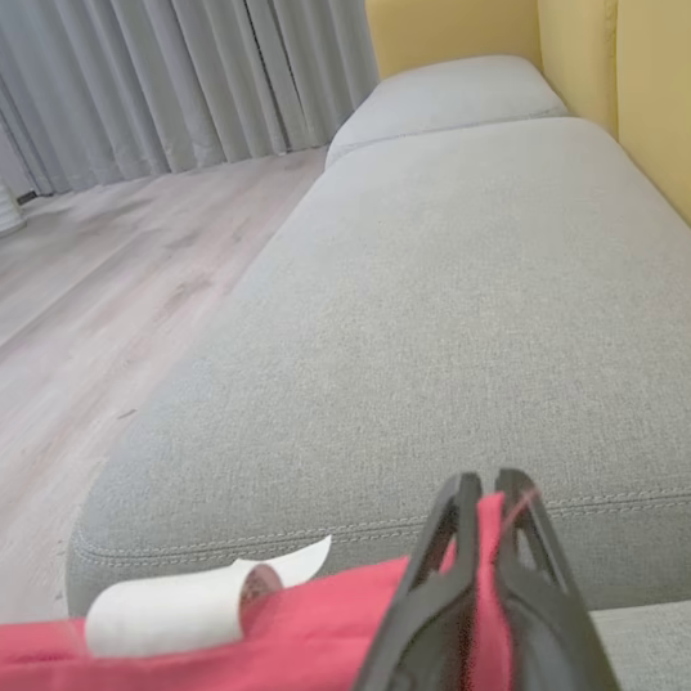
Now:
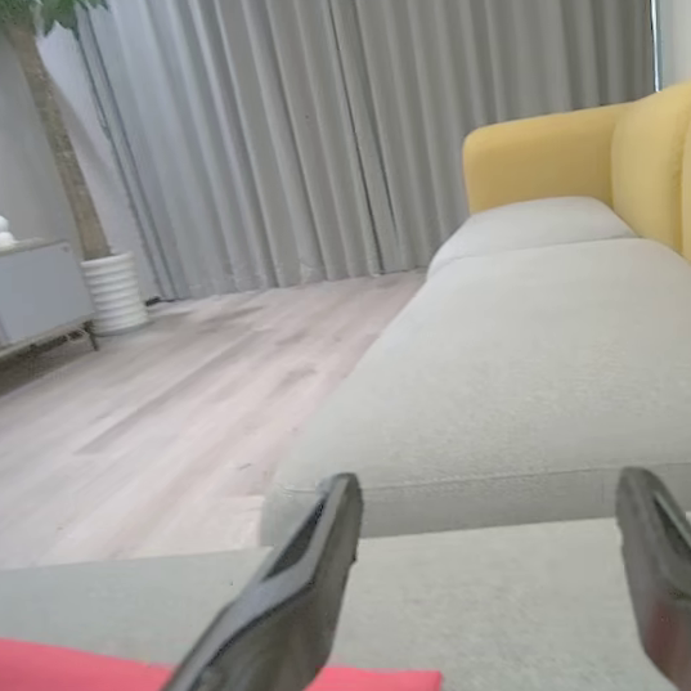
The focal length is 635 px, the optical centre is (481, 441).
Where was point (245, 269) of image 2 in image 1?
[129, 153]
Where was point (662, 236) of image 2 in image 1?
[595, 111]
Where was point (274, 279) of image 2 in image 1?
[165, 164]
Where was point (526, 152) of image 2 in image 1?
[441, 0]
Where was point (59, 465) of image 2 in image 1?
out of view
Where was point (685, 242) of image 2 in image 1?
[620, 121]
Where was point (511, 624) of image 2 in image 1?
out of view
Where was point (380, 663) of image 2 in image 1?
out of view
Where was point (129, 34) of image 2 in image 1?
out of view
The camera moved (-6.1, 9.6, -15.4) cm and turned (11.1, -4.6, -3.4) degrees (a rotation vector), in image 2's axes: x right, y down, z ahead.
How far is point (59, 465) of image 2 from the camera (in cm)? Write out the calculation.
In image 1: out of view, so can't triangulate
Estimated depth ~ 160.2 cm
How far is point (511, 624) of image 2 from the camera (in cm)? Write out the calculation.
In image 1: out of view, so can't triangulate
Estimated depth ~ 29.6 cm
